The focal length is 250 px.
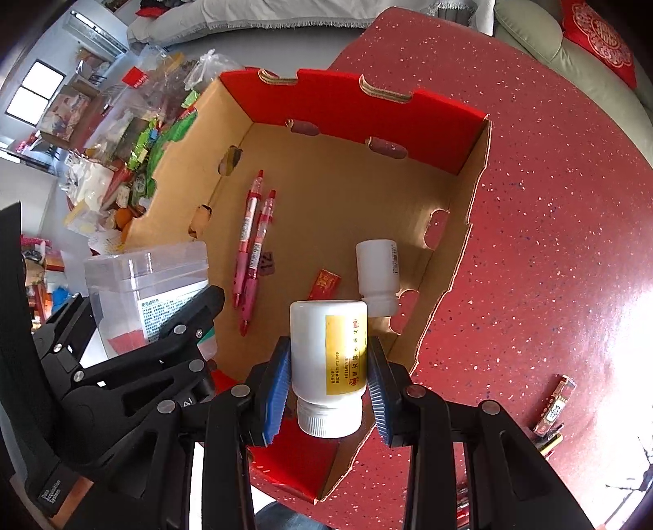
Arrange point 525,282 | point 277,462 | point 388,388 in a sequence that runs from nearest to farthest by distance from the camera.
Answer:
1. point 388,388
2. point 277,462
3. point 525,282

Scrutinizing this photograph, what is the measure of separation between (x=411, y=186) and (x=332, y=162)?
7.5 centimetres

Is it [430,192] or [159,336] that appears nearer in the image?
[159,336]

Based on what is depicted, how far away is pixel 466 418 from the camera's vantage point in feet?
0.214

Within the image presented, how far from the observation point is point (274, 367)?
0.092 meters

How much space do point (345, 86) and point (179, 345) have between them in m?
0.193

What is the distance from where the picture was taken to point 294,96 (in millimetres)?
173

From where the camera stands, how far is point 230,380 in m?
0.221

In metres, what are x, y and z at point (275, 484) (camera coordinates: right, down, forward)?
(-0.035, 0.134, 0.121)

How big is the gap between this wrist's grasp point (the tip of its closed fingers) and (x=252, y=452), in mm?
103

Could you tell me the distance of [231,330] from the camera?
22.7 cm

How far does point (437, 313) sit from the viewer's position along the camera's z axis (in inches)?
7.67

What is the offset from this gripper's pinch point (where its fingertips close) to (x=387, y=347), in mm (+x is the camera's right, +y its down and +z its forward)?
(46, 20, 67)

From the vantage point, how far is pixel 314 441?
0.182 meters

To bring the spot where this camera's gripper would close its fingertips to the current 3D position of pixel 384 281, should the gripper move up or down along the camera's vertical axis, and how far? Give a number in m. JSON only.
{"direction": "up", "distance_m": 0.034}

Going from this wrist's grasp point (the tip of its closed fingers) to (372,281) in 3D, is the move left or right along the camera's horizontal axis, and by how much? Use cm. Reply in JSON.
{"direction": "right", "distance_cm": 2.9}

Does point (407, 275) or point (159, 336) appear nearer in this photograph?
point (159, 336)

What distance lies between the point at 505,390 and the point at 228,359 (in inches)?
10.60

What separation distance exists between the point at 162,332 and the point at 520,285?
26.6 centimetres

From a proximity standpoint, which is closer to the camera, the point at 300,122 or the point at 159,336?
the point at 159,336

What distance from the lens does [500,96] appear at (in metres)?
0.186

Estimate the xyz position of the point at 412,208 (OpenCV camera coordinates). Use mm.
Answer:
(70, -59, 199)

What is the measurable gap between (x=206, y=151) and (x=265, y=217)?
0.097 m

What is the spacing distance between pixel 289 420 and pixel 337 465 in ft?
0.237

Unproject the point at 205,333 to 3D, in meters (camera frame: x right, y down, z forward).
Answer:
(-0.067, 0.029, 0.121)

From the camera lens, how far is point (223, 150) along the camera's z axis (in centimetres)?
22.6

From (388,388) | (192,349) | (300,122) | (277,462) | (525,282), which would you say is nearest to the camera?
(388,388)
